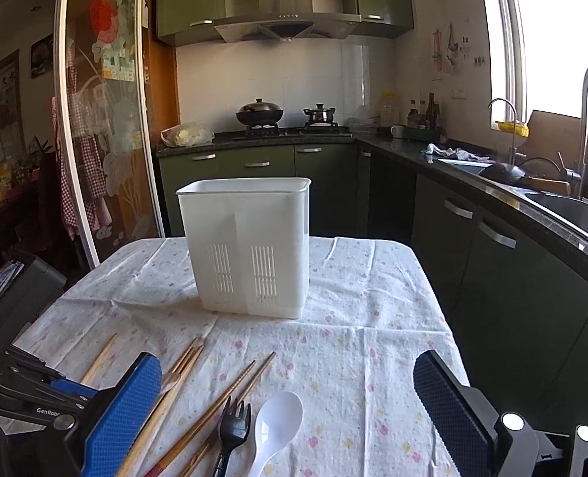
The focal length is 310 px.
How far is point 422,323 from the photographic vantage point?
0.34 m

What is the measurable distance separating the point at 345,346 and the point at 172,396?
187 mm

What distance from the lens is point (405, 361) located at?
0.29 m

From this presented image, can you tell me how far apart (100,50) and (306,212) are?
5.000ft

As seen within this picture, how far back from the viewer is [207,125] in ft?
7.50

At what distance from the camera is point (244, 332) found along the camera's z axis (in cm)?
34.2

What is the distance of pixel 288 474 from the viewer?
0.18m

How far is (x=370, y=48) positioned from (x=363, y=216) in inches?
56.49

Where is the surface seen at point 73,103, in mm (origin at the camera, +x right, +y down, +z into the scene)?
(-907, -602, 975)

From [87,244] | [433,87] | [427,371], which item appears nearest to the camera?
[427,371]

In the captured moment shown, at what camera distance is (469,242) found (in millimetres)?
711

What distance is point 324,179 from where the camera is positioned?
195.3cm

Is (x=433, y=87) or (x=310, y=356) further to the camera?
(x=433, y=87)

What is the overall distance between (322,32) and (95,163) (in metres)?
1.77

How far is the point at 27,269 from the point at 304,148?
183.6cm

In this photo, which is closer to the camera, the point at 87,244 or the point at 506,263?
the point at 506,263

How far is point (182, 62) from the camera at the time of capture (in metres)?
2.07

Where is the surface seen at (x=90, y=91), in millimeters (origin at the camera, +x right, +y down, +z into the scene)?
(-912, -707, 1088)

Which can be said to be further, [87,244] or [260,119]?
[260,119]

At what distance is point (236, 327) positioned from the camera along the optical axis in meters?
0.35

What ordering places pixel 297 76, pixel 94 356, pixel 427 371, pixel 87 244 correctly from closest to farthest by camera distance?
pixel 427 371 < pixel 94 356 < pixel 87 244 < pixel 297 76

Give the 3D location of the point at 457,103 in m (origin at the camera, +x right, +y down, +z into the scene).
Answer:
(0.962, -0.822, 1.532)

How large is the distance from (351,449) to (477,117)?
1.72m
